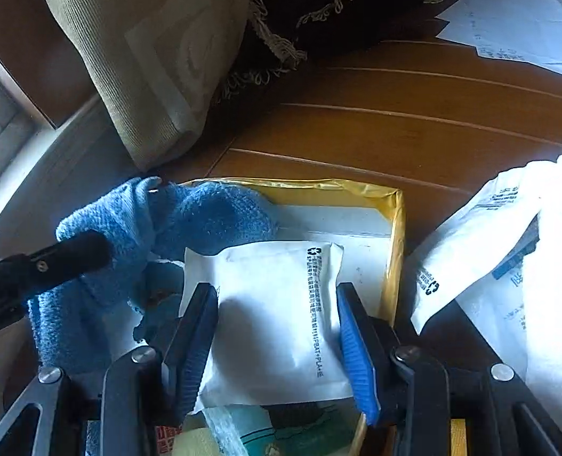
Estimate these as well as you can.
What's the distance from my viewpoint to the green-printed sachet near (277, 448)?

10.0 centimeters

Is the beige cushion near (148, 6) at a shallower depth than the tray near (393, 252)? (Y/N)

N

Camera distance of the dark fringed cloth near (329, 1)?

30.4 centimeters

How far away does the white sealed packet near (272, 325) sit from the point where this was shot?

11.5 centimeters

